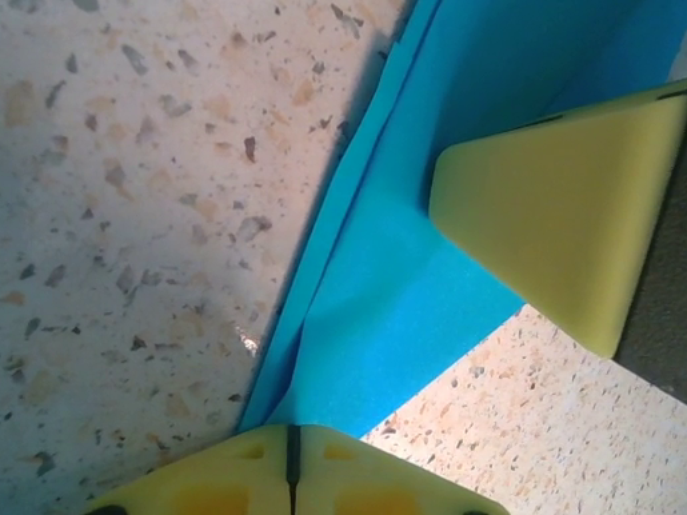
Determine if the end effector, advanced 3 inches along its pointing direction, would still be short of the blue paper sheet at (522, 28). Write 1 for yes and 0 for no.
0
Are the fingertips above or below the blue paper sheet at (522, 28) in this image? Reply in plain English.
The fingertips appear below the blue paper sheet at (522, 28) in the image.
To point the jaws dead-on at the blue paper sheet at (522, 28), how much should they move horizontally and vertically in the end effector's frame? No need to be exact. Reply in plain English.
To center the blue paper sheet at (522, 28) on the tool axis, the gripper moves 0.04 meters to the right and 0.07 meters up.
